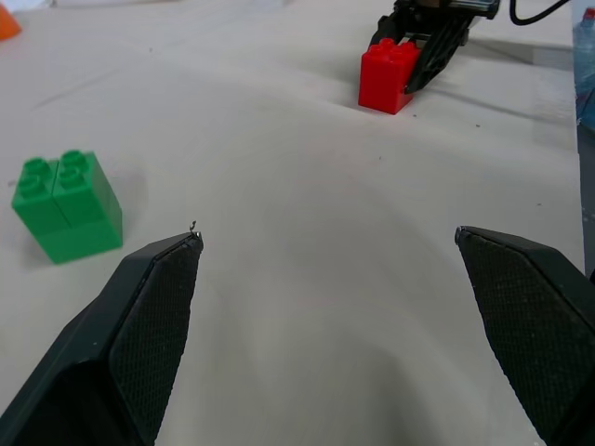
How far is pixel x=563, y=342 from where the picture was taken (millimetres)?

63

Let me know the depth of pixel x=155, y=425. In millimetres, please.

69

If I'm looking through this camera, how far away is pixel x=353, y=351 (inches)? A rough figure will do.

5

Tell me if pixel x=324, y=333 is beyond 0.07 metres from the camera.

Yes

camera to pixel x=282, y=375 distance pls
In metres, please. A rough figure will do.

0.13

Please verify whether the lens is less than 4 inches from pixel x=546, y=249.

Yes

